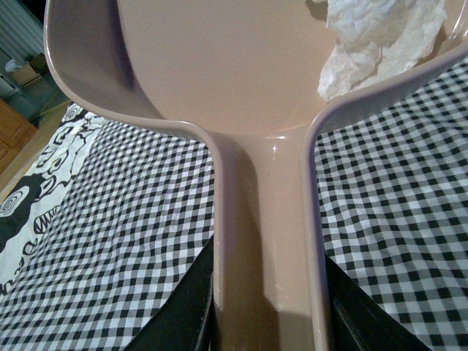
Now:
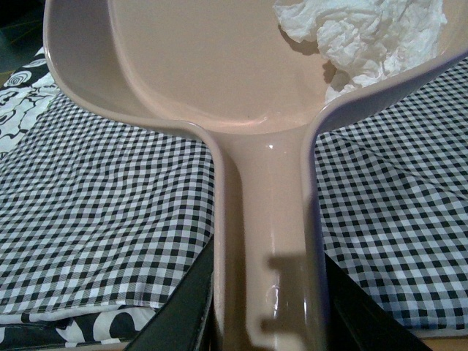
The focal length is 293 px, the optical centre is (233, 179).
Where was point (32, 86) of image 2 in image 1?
[85, 118]
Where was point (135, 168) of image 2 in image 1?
[188, 245]
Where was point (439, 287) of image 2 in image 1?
out of view
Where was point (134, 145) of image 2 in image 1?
[184, 203]
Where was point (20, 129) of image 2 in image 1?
[71, 175]
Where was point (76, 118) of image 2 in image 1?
[116, 165]
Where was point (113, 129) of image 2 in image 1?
[158, 178]
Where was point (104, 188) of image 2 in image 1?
[150, 280]
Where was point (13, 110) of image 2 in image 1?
[66, 151]
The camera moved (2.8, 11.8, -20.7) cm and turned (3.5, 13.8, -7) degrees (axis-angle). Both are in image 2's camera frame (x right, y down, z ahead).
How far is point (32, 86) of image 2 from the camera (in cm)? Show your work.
In image 1: (85, 118)
Lens distortion: small
Without the rotation = (85, 118) rotated by (-3.5, -13.8, 7) degrees = (-5, 103)
Shift in x = -5 − 32 = -37 px
Pixels from centre = -5 − 233 = -238 px
Depth = (focal length × move right − pixels from centre × move ahead) / shift = (293 × 2.8 − (-238) × (-20.7)) / (-37) = (820.4 − 4926.6) / (-37) = -4106.2 / (-37) = 111.0 cm
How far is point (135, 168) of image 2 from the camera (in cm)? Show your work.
In image 1: (188, 245)
Lens distortion: small
Without the rotation = (188, 245) rotated by (-3.5, -13.8, 7) degrees = (100, 259)
Shift in y = 259 − 168 = 91 px
Pixels from centre = 259 − 179 = 80 px
Depth = (focal length × move down − pixels from centre × move ahead) / shift = (293 × 11.8 − 80 × (-20.7)) / 91 = (3457.4 − (-1656)) / 91 = 5113.4 / 91 = 56.2 cm
